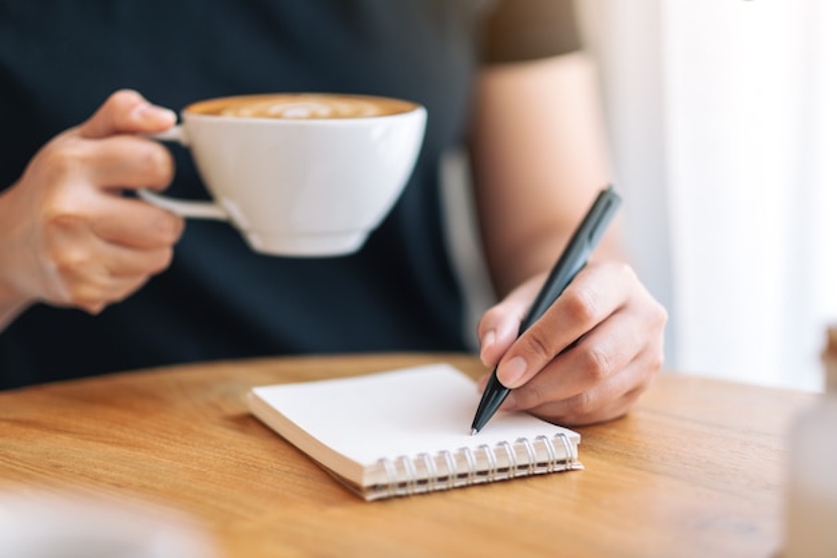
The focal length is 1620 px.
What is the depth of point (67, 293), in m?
0.729
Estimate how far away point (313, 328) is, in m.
0.956
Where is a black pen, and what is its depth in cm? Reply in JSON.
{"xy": [554, 288], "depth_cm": 68.7}
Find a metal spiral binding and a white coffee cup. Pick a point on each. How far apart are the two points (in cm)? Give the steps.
Metal spiral binding: at (469, 465), depth ≈ 61.2 cm
White coffee cup: at (300, 166), depth ≈ 69.0 cm
Difference across the image ≈ 13.7 cm
Depth difference = 69.0 − 61.2 = 7.8 cm
Distance = √(difference across the image² + depth difference²) = √(13.7² + 7.8²) = 15.8 cm
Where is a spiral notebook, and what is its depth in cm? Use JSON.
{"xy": [411, 432], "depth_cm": 64.1}
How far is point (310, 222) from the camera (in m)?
0.719
